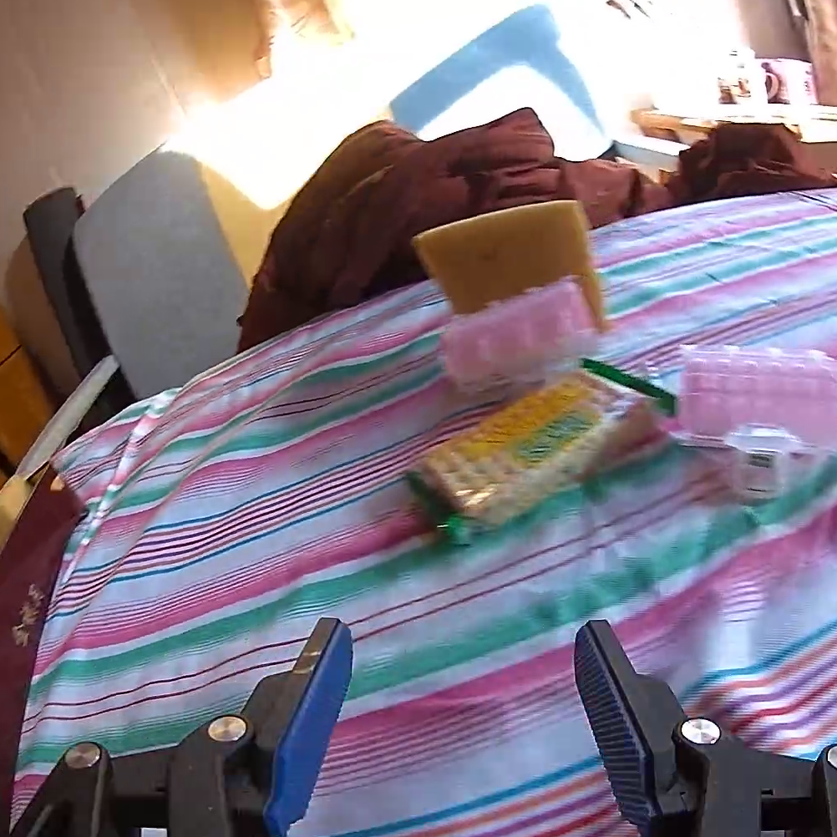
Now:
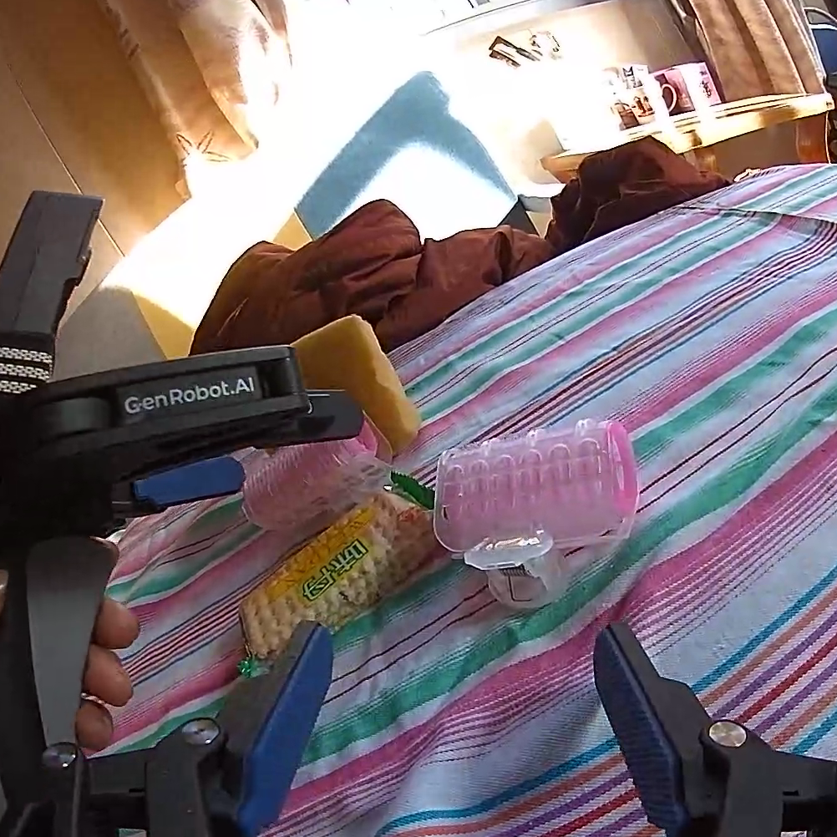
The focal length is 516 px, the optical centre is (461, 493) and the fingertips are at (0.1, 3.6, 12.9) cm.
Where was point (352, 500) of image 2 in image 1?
[541, 376]
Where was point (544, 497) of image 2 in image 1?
[786, 405]
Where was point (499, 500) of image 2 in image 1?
[746, 399]
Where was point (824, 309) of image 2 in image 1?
out of view
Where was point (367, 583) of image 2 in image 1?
[590, 454]
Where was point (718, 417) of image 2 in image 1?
out of view
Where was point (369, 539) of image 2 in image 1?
[591, 412]
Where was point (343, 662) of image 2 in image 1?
[561, 531]
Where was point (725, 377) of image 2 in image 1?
out of view
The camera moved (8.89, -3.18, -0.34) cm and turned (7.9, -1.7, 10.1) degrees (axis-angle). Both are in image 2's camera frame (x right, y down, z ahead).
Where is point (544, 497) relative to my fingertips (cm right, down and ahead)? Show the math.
Same point in image 1: (786, 405)
Lens distortion: too large to triangulate
Depth by eye ≈ 15.7 cm
Right of the camera = (x − centre x) × depth / focal length = (544 − 461) × 15.7 / 516 = 2.5 cm
Down from the camera = (y − centre y) × depth / focal length = (497 − 493) × 15.7 / 516 = 0.1 cm
From the fingertips = (right, down, depth) − fingertips = (2.5, 0.1, 15.7) − (0.1, 3.6, 12.9) = (2.4, -3.5, 2.8) cm
Between the fingers? no
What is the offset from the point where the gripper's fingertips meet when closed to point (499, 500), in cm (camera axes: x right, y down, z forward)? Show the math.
Same point in image 1: (746, 399)
Lens distortion: too large to triangulate
Depth by eye ≈ 16.6 cm
Right of the camera = (x − centre x) × depth / focal length = (499 − 461) × 16.6 / 516 = 1.2 cm
Down from the camera = (y − centre y) × depth / focal length = (500 − 493) × 16.6 / 516 = 0.2 cm
From the fingertips = (right, down, depth) − fingertips = (1.2, 0.2, 16.6) − (0.1, 3.6, 12.9) = (1.1, -3.4, 3.7) cm
Between the fingers? no
